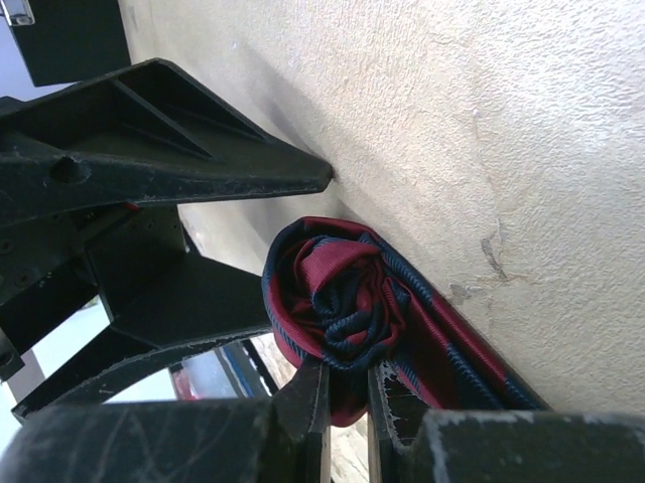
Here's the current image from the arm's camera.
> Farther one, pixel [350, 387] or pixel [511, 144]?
Pixel [350, 387]
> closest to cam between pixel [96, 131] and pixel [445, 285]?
Pixel [445, 285]
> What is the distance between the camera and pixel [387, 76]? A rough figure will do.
12 cm
